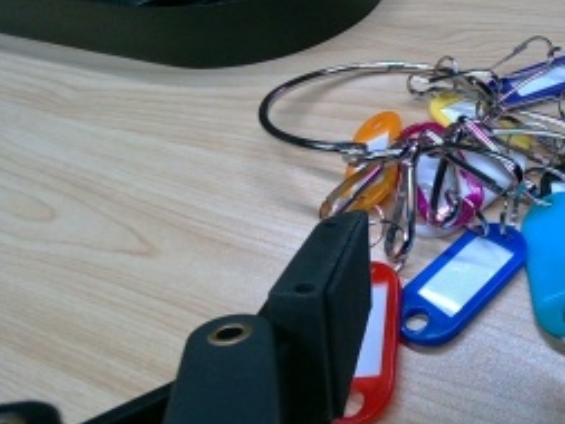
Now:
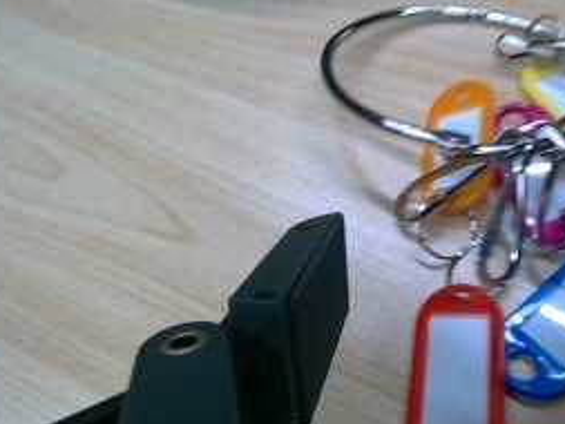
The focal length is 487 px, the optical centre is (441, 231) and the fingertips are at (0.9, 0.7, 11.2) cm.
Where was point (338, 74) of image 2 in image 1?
[273, 119]
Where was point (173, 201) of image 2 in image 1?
[141, 227]
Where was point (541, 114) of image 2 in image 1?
[437, 129]
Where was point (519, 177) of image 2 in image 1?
[410, 173]
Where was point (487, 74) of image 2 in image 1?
[402, 108]
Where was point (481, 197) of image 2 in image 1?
[385, 194]
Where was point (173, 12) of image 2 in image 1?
[153, 92]
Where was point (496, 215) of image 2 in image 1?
[398, 207]
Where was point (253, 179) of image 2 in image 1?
[207, 205]
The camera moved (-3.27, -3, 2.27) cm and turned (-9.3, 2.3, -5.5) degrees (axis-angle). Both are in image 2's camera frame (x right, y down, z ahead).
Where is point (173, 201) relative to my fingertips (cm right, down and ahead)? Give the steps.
Same point in image 1: (141, 227)
Lens distortion: small
Without the rotation = (141, 227) rotated by (9.3, -2.3, 5.5) degrees = (113, 115)
Disparity in y = 115 - 201 = -86 px
Pixels from centre = 115 - 231 = -116 px
Depth = (focal length * move down - pixels from centre * move ahead) / disparity = (487 * (-3) - (-116) * 2.27) / (-86) = (-1461 - (-263.32)) / (-86) = -1197.68 / (-86) = 13.9 cm
Right of the camera = (x - centre x) * depth / focal length = (173 - 441) * 13.9 / 487 = -7.6 cm
Down from the camera = (y - centre y) * depth / focal length = (201 - 231) * 13.9 / 487 = -0.9 cm
Offset = (right, down, depth) - fingertips = (-7.6, -0.9, 13.9) - (0.9, 0.7, 11.2) = (-8.5, -1.6, 2.7) cm
If I closed now, would that point be between the fingertips? no
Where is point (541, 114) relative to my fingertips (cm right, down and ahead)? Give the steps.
Same point in image 1: (437, 129)
Lens distortion: small
Without the rotation = (437, 129) rotated by (9.3, -2.3, 5.5) degrees = (431, 42)
Disparity in x = 431 - 541 = -110 px
Pixels from centre = 431 - 441 = -10 px
Depth = (focal length * move right - pixels from centre * move ahead) / disparity = (487 * (-3.27) - (-10) * 2.27) / (-110) = (-1592.49 - (-22.7)) / (-110) = -1569.79 / (-110) = 14.3 cm
Right of the camera = (x - centre x) * depth / focal length = (541 - 441) * 14.3 / 487 = 2.9 cm
Down from the camera = (y - centre y) * depth / focal length = (114 - 231) * 14.3 / 487 = -3.4 cm
Offset = (right, down, depth) - fingertips = (2.9, -3.4, 14.3) - (0.9, 0.7, 11.2) = (2.0, -4.1, 3.1) cm
If I closed now, would that point be between the fingertips? no
